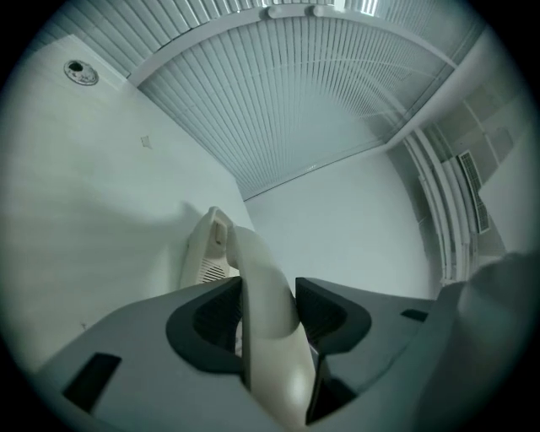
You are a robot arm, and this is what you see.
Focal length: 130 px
farther of the spot at 371,208 and the handset at 268,302 ... the spot at 371,208
distance camera to the spot at 338,267 ... 1.21 m
viewer distance to the spot at 334,257 ... 1.21 m
camera proximity the spot at 359,245 vs the spot at 221,218 ... the spot at 221,218
